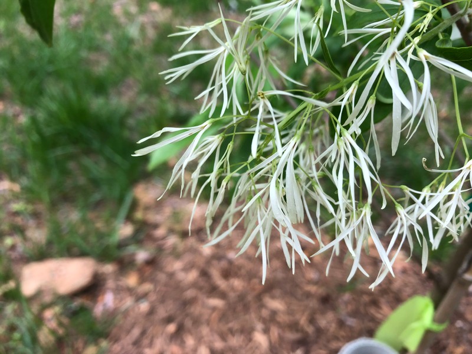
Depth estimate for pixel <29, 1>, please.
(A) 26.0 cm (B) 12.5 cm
A

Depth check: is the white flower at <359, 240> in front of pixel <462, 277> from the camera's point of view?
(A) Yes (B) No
A

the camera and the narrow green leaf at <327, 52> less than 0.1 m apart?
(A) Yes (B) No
B

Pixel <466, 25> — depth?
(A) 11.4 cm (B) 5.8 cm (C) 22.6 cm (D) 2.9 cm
C

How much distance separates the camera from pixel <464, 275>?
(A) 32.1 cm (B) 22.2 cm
A

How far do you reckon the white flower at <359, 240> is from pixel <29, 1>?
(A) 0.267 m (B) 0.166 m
B

